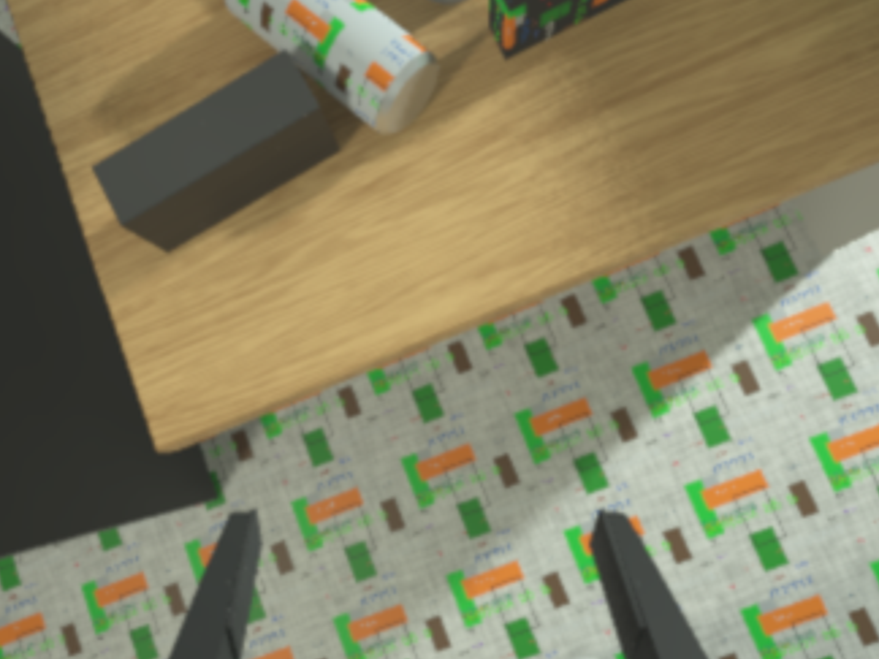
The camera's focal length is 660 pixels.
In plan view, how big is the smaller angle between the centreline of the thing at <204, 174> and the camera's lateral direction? Around 29 deg.
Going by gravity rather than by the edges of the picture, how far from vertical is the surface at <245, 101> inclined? Around 90 deg.
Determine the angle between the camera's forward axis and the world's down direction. Around 9 deg.
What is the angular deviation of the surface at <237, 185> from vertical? Around 0 deg.
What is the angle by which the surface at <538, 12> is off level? Around 90 deg.
